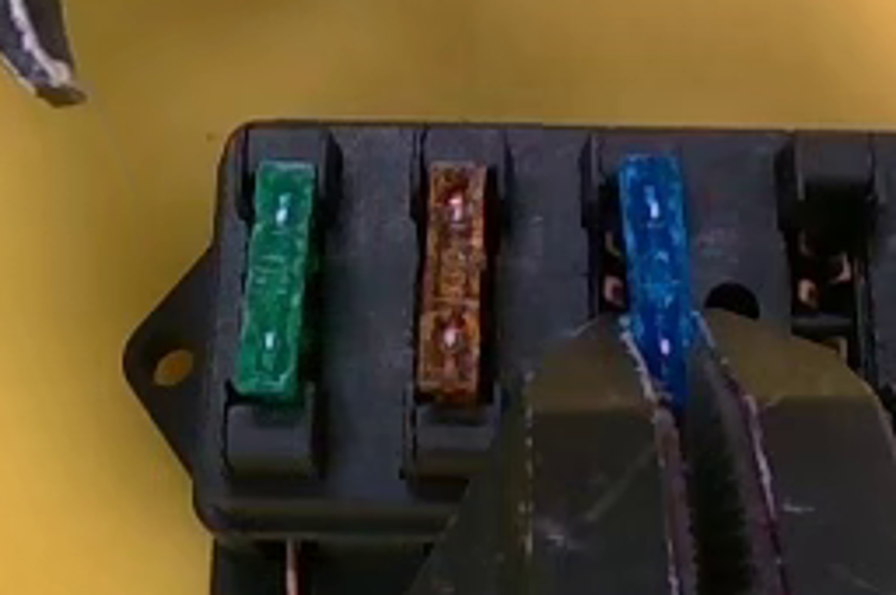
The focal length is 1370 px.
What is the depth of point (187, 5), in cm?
16.1
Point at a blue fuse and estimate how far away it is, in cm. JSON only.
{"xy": [663, 316], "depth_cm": 10.6}
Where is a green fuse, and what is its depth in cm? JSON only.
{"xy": [281, 246], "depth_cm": 11.6}
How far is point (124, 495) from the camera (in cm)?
13.7
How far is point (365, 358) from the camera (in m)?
0.117
